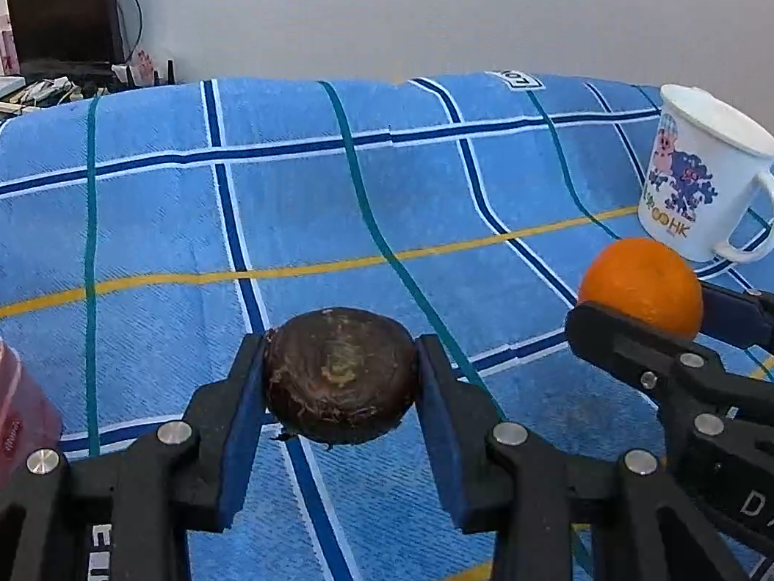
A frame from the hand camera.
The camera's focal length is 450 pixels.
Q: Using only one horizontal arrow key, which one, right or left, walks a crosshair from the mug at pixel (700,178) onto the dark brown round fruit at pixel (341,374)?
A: left
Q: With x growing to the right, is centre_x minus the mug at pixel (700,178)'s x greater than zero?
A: no
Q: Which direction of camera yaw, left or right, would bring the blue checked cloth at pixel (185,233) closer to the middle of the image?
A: left
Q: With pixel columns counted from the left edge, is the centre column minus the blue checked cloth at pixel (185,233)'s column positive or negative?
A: positive
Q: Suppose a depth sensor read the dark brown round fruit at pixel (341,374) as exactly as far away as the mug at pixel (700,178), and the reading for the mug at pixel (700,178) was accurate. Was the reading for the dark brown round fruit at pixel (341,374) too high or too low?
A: too high
